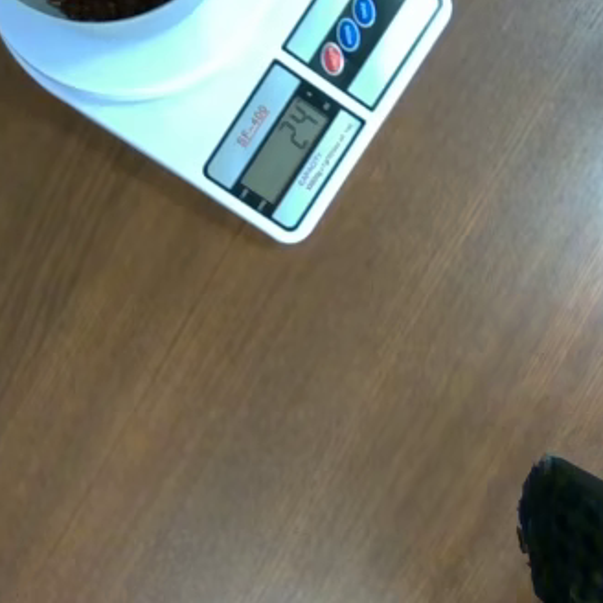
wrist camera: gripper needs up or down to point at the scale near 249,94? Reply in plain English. Pointing the TCP at the scale near 249,94 means moving it in the image up.
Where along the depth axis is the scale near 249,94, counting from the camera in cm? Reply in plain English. The estimated depth of the scale near 249,94 from the camera is 29.4 centimetres.
